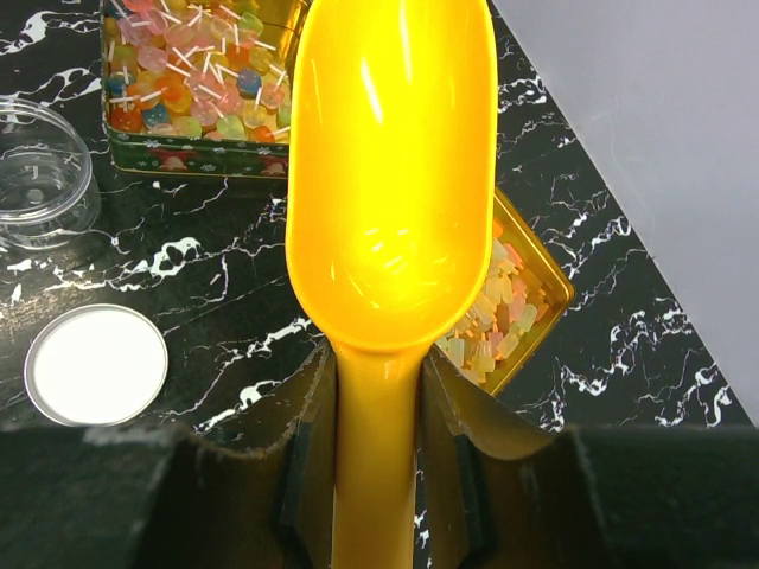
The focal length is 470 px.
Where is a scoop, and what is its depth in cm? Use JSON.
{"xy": [396, 85], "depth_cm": 13.3}
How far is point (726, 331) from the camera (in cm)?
57.9
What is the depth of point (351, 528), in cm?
12.3
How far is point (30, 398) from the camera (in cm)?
30.4
